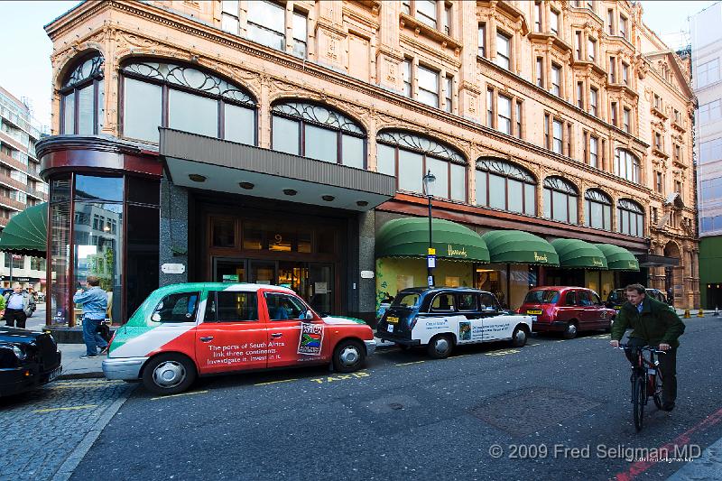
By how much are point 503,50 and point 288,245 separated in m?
17.0

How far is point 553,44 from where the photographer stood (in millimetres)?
25203

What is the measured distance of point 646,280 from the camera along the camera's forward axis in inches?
1212

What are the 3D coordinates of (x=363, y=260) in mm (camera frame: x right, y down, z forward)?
(89, 782, 15922)

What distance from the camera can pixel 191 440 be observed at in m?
4.73

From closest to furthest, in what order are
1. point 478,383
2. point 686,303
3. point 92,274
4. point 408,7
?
point 478,383 < point 92,274 < point 408,7 < point 686,303

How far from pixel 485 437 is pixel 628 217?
1237 inches

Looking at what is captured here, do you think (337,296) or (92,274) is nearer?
(92,274)

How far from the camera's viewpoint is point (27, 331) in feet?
21.0

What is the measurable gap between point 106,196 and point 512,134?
1961 cm

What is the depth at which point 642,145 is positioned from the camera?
104 feet

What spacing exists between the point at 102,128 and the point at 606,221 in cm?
2944

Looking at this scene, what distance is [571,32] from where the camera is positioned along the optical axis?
2703 cm

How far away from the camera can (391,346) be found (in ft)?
36.7

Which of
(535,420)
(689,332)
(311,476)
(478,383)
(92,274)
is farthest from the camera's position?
(689,332)

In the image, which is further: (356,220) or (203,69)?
(356,220)

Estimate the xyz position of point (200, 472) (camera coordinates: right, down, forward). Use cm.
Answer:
(-157, 227, 396)

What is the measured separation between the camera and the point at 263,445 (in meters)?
4.59

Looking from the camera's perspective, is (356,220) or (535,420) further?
(356,220)

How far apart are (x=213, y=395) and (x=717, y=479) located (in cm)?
640

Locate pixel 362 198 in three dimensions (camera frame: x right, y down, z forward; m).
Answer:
(0.05, -1.47, 14.30)

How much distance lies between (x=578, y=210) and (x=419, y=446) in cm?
2566

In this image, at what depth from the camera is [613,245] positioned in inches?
1029
